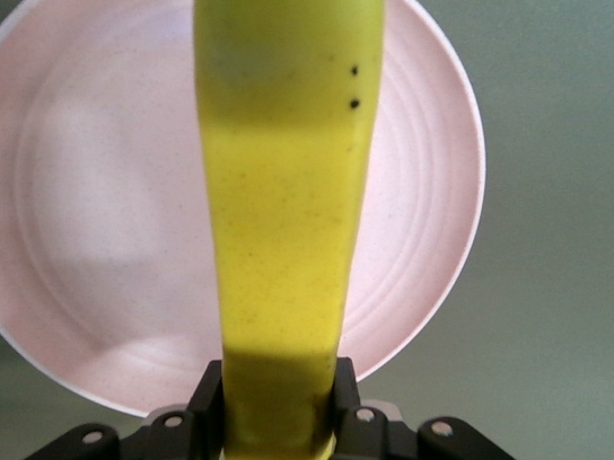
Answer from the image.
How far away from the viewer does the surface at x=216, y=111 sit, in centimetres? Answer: 8.0 centimetres.
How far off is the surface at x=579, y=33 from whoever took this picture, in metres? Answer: 0.194 metres.
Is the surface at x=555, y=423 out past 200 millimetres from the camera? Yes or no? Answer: Yes.
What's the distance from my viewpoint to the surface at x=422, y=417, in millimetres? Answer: 276 millimetres.
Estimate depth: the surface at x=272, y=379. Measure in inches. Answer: 4.8 inches.
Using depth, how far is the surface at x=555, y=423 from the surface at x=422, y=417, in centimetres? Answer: 11.8 centimetres.
